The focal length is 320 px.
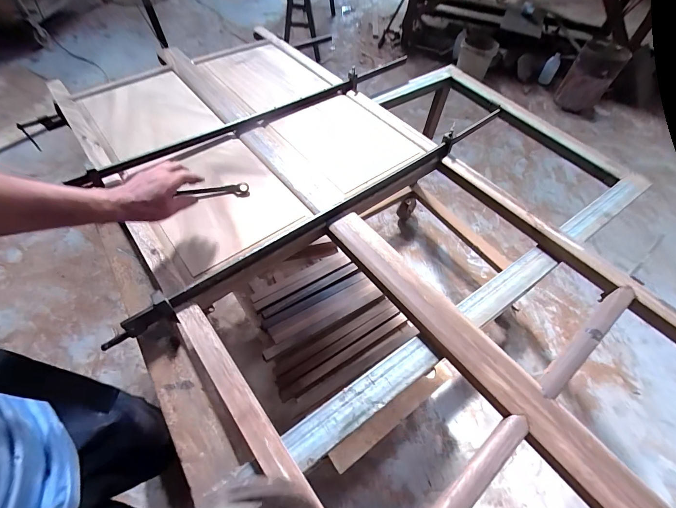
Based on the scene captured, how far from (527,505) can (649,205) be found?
5.232 feet

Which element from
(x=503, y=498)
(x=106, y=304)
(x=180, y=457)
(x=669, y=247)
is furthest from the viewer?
(x=669, y=247)

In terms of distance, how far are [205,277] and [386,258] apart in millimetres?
327

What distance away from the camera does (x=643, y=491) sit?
0.42 meters

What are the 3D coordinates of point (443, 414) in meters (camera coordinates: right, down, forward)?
(0.381, 0.579, 1.157)

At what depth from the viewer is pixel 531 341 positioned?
130.5 centimetres

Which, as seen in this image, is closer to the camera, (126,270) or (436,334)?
(436,334)

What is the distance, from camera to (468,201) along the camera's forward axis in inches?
68.06

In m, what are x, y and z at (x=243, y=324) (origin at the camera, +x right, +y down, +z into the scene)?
(-0.380, 0.282, 1.284)

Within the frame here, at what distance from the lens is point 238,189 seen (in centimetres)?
67.7

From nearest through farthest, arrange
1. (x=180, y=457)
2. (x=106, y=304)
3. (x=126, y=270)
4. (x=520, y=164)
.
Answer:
(x=180, y=457) → (x=126, y=270) → (x=106, y=304) → (x=520, y=164)

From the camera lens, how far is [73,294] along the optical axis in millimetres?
1337

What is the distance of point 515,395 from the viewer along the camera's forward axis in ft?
1.56

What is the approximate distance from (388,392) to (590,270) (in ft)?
1.52

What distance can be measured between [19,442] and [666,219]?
2399mm

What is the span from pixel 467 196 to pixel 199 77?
1.37 metres

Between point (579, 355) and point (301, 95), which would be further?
point (301, 95)

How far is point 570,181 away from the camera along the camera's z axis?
5.891 feet

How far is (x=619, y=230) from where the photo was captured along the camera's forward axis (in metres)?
1.59

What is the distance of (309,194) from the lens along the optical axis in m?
0.70

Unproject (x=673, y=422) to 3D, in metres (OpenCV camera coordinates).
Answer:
(1.179, 0.591, 1.119)

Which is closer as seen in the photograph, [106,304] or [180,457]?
[180,457]

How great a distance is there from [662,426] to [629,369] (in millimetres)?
197
